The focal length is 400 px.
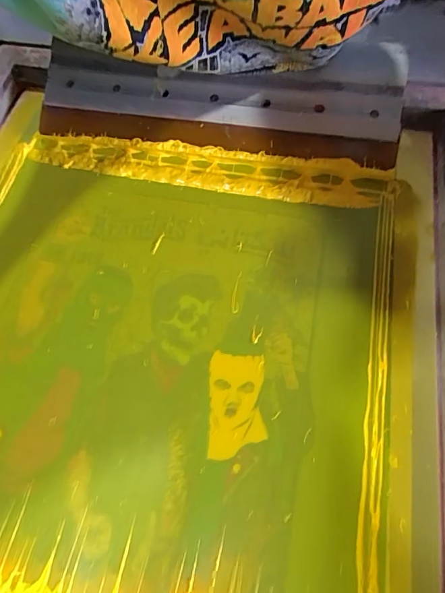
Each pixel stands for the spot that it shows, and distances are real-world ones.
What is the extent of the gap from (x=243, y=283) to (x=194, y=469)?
14.8 centimetres

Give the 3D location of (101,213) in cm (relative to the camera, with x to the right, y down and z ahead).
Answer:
(-11.2, -7.7, 37.4)

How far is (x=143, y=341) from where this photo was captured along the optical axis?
0.318m

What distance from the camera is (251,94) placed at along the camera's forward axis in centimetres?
38.6

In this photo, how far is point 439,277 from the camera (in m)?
0.329

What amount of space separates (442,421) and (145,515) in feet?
0.695

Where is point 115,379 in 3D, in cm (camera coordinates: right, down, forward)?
(-8.1, 6.3, 30.6)

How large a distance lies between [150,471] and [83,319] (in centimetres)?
12.9

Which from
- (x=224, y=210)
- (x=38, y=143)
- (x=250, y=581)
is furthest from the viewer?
(x=38, y=143)

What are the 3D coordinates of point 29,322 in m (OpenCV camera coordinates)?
(-0.159, 0.021, 0.332)

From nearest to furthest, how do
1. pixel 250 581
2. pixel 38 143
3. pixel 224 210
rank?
pixel 250 581 → pixel 224 210 → pixel 38 143

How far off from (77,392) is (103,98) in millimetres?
292

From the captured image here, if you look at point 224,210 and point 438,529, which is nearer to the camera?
point 438,529

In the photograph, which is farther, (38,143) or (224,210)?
(38,143)

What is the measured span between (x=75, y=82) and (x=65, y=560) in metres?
0.421

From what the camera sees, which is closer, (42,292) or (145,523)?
(145,523)

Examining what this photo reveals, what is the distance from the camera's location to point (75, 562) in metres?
0.259

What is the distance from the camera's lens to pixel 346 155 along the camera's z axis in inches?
14.64

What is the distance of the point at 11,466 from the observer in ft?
0.933

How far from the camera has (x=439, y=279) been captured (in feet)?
1.078

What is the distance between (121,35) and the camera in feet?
0.813

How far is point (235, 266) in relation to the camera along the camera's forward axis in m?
0.346

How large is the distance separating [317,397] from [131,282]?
6.88 inches
